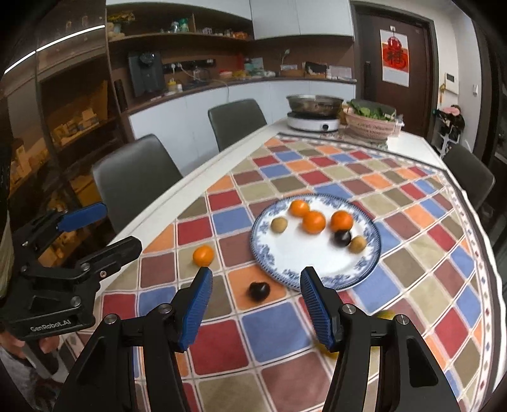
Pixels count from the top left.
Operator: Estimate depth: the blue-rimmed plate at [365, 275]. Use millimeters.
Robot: Approximately 234 mm
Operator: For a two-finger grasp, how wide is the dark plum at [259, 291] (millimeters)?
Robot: Approximately 31 mm
